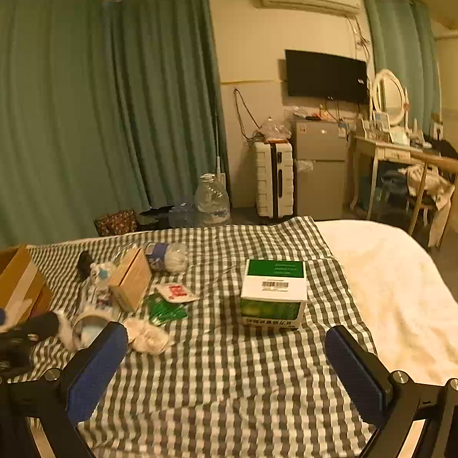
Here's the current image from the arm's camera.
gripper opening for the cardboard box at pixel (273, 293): 9 cm
